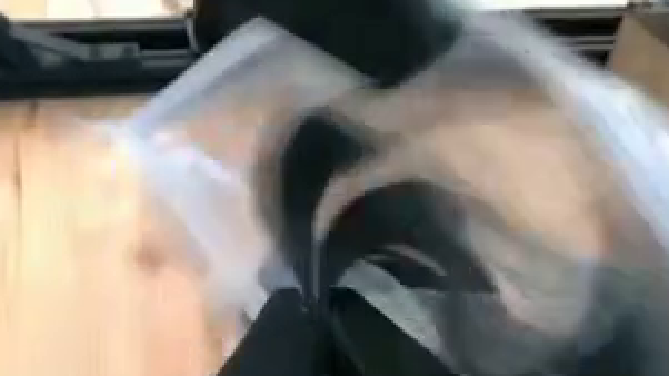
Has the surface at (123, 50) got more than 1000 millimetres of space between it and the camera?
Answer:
No
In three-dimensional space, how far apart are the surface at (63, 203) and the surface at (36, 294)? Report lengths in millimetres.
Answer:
65 millimetres
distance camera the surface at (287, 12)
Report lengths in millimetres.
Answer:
That's 95 millimetres.
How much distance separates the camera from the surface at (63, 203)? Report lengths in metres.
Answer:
Maybe 0.352 metres.
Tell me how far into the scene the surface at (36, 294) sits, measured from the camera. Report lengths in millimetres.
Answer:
Estimated at 300 millimetres.
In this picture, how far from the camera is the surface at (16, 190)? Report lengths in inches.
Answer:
Roughly 14.1 inches from the viewpoint.
